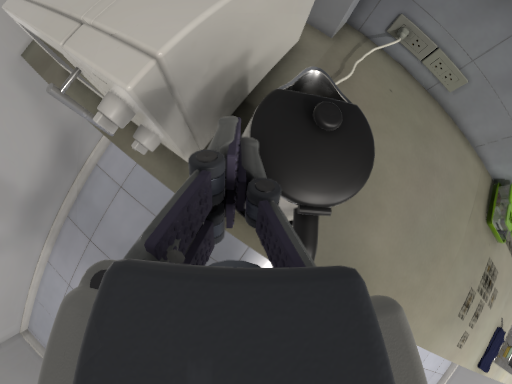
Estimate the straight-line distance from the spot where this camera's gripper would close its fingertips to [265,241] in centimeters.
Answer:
5.7

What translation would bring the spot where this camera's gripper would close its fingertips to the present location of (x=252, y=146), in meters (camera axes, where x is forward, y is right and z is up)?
(-0.003, 0.009, 0.009)

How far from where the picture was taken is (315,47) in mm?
438

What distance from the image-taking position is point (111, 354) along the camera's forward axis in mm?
14

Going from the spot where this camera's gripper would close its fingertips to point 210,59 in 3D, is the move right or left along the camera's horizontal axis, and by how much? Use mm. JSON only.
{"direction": "left", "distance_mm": 33}

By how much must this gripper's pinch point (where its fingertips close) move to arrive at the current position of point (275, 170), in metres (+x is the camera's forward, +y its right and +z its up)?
(0.046, 0.026, -0.001)

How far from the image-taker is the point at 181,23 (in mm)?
130

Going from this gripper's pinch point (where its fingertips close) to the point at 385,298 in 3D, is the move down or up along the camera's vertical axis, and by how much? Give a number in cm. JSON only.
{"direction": "down", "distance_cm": 4.2}

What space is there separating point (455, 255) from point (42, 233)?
1914 millimetres

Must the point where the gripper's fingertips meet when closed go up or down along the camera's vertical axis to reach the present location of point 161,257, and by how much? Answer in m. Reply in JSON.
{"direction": "down", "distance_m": 0.035}

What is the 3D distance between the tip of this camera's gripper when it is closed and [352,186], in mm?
108

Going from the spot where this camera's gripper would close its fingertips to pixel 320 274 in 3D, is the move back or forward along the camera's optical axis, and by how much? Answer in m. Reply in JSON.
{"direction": "back", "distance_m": 0.108}

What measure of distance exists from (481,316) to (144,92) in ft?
3.519

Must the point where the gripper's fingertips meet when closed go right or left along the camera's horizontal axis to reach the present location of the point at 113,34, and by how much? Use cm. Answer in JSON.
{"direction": "left", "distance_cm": 10.3}

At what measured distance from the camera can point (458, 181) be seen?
454mm

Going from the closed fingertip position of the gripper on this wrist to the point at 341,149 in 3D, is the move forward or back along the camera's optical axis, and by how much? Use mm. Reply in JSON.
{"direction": "forward", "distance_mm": 50}

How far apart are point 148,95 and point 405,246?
528 millimetres

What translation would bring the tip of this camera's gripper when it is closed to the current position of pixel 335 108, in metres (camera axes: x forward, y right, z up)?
(0.033, 0.073, 0.048)

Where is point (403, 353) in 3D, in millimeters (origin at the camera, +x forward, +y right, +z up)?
(31, 30, -32)

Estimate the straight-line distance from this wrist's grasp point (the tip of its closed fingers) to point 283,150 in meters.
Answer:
0.059
